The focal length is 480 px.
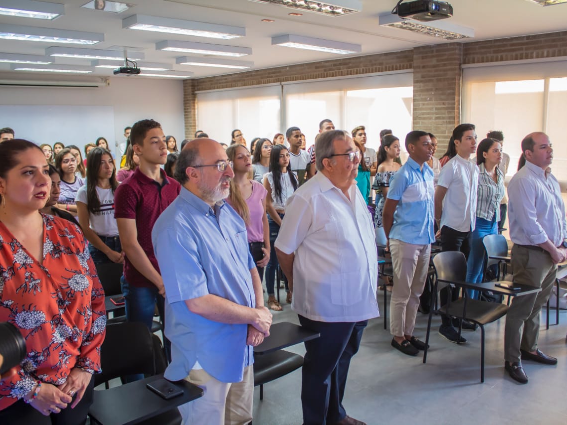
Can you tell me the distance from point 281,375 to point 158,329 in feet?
3.66

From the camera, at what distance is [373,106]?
9.07m

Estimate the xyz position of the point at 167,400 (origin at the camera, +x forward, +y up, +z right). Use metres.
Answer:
(1.70, -0.66, -0.41)

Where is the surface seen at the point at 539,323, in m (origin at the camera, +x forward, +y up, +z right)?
(3.51, -0.82, 1.88)

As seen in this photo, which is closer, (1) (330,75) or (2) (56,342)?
(2) (56,342)

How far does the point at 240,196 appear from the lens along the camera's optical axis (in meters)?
3.66

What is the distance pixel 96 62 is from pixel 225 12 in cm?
496

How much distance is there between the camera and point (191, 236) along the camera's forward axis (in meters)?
1.77

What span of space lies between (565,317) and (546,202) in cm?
185

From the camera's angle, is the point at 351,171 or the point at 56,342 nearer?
the point at 56,342

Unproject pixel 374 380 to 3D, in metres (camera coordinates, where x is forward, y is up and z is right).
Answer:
(3.30, -1.16, 0.62)

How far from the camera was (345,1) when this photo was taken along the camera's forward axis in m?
5.04

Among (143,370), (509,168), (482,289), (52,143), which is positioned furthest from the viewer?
(52,143)

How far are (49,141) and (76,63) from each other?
10.1 ft

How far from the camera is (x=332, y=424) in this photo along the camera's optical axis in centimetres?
263

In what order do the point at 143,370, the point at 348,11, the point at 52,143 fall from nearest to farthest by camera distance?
the point at 143,370 < the point at 348,11 < the point at 52,143

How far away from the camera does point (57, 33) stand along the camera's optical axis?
6.58 m

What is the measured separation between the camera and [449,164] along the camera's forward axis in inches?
163

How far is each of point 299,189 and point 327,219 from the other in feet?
0.72

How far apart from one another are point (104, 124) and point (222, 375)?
12.5m

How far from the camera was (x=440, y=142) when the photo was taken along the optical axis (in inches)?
303

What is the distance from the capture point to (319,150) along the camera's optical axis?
2.49 meters

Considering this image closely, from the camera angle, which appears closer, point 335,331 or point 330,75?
point 335,331
